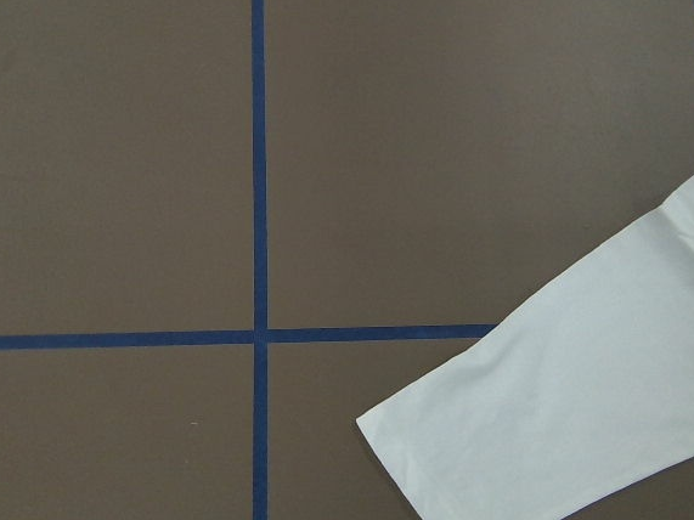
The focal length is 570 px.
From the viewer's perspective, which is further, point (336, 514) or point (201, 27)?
point (201, 27)

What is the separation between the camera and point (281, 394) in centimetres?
40.1

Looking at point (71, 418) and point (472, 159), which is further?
point (472, 159)

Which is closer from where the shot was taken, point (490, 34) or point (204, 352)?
point (204, 352)

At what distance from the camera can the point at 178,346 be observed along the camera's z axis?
40.2cm

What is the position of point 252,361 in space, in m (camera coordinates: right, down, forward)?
(-0.068, 0.073, 0.404)

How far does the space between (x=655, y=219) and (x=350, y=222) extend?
0.25 m

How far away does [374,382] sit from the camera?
0.41 metres

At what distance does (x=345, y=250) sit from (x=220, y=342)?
0.376ft

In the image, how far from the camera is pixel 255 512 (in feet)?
1.25

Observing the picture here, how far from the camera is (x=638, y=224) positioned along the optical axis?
458mm

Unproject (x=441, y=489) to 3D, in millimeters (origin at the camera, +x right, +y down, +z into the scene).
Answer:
(66, 161, 394)

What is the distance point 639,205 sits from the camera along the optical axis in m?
0.46

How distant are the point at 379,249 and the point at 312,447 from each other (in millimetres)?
153

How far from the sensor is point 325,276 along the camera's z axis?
1.393 ft

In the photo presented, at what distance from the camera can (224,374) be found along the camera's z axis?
40.0 centimetres

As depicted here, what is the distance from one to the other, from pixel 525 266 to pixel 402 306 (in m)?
0.10

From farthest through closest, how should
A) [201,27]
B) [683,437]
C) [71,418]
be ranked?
[201,27] > [683,437] > [71,418]

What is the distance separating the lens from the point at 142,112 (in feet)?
1.45

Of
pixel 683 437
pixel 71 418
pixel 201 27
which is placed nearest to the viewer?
pixel 71 418

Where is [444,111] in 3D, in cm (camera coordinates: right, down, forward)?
(8.0, -12.2, 46.8)

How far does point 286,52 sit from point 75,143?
0.592ft

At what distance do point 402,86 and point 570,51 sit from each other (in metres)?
0.15
